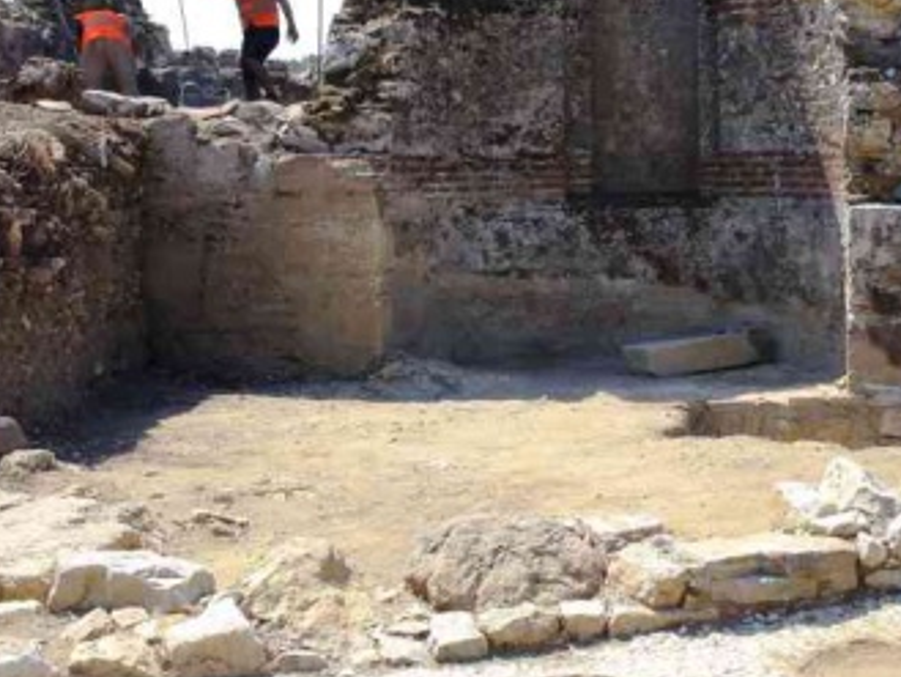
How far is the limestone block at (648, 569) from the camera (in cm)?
492.6
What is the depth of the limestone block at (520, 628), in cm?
464.5
